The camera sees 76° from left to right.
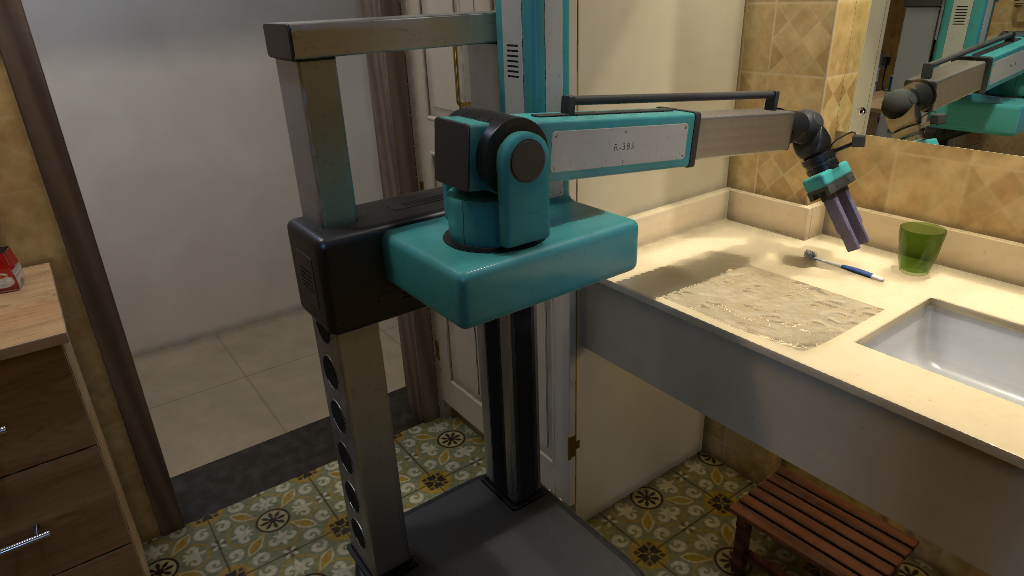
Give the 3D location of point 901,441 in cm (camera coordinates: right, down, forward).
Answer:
(59.1, 23.3, 100.1)

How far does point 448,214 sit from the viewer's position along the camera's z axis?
3.256 feet

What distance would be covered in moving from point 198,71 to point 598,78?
1938mm

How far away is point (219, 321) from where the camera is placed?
9.766 feet

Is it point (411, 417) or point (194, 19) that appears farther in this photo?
point (194, 19)

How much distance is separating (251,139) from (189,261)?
585 mm

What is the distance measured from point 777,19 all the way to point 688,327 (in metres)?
0.780

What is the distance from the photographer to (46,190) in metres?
1.440

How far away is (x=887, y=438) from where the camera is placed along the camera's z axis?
1.018 meters

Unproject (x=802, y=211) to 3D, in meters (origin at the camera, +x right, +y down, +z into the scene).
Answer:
(0.697, -0.184, 1.581)

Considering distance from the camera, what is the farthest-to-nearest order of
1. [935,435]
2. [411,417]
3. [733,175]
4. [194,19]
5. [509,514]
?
[194,19]
[411,417]
[733,175]
[509,514]
[935,435]

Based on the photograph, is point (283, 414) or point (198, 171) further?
point (198, 171)

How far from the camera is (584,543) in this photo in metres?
1.419

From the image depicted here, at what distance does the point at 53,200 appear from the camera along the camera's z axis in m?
1.452

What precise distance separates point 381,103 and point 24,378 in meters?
1.116

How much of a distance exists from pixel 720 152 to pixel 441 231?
0.544 meters

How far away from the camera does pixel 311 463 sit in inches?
83.48

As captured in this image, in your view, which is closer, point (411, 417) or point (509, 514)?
point (509, 514)

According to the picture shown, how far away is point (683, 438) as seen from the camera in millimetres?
2022

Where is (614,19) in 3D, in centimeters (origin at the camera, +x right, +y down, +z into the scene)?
(21.0, -54.9, 134.9)

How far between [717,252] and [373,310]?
0.858 m

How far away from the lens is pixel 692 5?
57.81 inches

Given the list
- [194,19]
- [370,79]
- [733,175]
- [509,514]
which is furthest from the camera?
[194,19]
